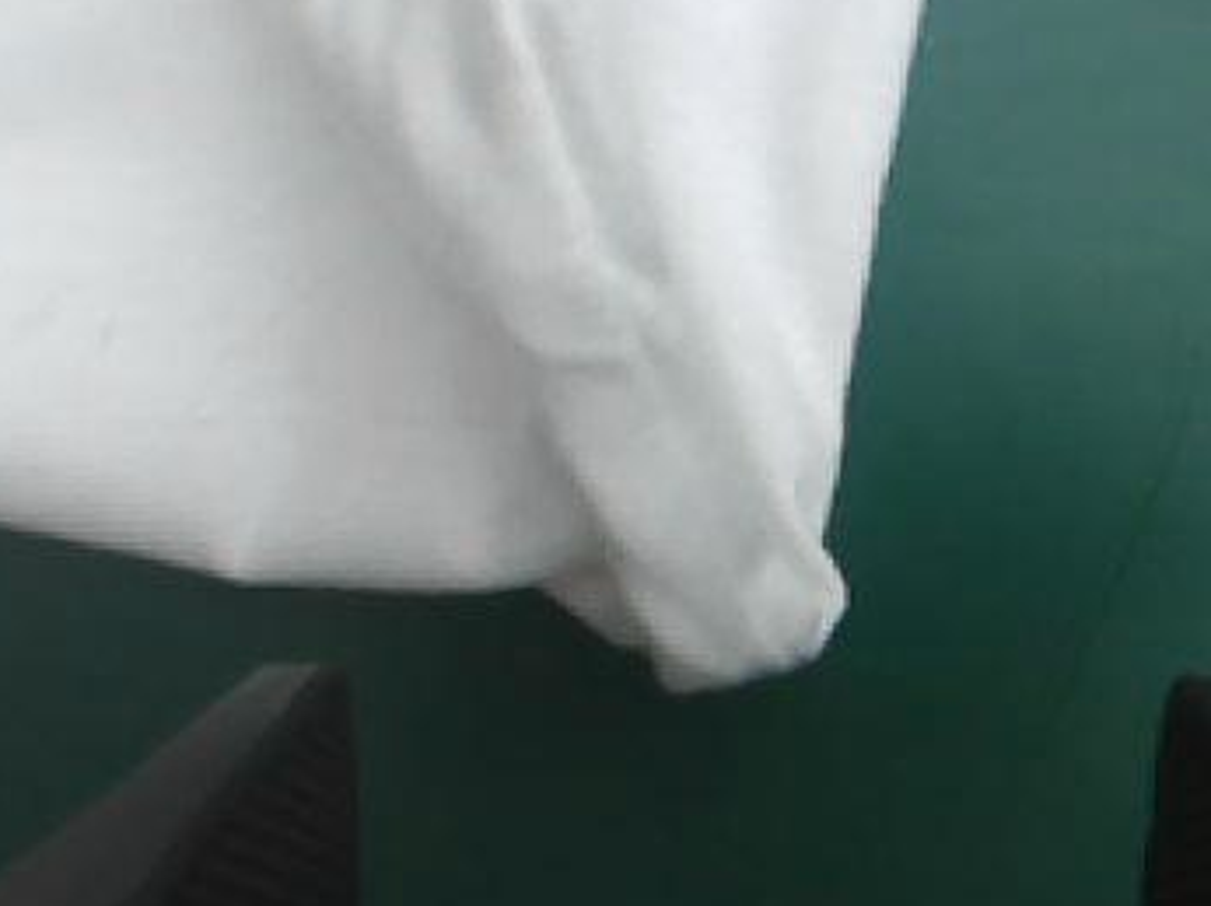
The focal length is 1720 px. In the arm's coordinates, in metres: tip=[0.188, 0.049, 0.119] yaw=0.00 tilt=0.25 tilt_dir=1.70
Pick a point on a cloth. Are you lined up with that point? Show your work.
Cloth: pixel (267, 64)
Going straight down, the gripper lands at: (759, 675)
Gap right in the image: about -0.045 m
Gap up in the image: about 0.051 m
Image right, in the arm's axes = (cos(yaw), sin(yaw)) = (cos(0.00), sin(0.00)) = (1.000, 0.000)
Image up, in the arm's axes = (-sin(yaw), cos(yaw)) = (0.000, 1.000)
Move = gap right * image right + gap up * image up = -0.045 * (1.000, 0.000) + 0.051 * (0.000, 1.000) = (-0.045, 0.051) m
Goal = tip + move = (0.188, 0.049) + (-0.045, 0.051) = (0.143, 0.100) m
Distance to move = sqrt((-0.045)^2 + 0.051^2) = 0.068 m
Lined up (within 0.02 m)? 0.068 >= 0.02, so no
